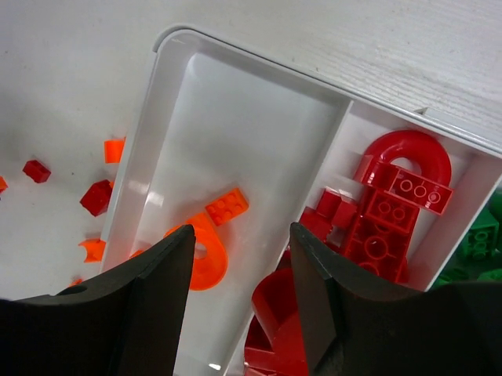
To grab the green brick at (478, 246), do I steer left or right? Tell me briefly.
Relative to my fingers, the green brick at (478, 246) is on my right.
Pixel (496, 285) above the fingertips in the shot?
No.
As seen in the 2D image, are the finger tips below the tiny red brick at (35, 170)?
Yes.
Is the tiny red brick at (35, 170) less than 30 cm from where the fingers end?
Yes.
